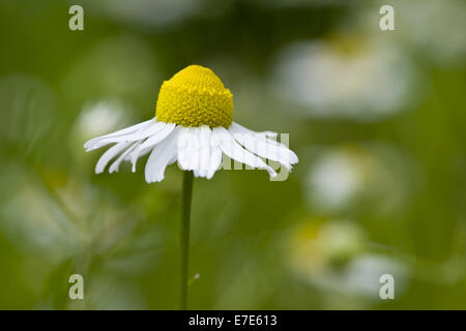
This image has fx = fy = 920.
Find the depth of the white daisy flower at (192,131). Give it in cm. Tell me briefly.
Around 9.6 centimeters.
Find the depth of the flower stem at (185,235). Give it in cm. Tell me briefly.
Around 8.5 centimeters.
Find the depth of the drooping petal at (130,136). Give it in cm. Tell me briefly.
Around 9.6 centimeters.
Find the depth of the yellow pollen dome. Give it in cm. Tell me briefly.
Around 9.6 centimeters.
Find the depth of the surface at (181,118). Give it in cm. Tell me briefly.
Around 9.7 centimeters.
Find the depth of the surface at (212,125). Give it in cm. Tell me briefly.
Around 9.7 centimeters.
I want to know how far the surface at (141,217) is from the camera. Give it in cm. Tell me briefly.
Somewhere near 12.7 centimeters.
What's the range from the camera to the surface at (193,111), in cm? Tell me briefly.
9.7 centimeters or so.
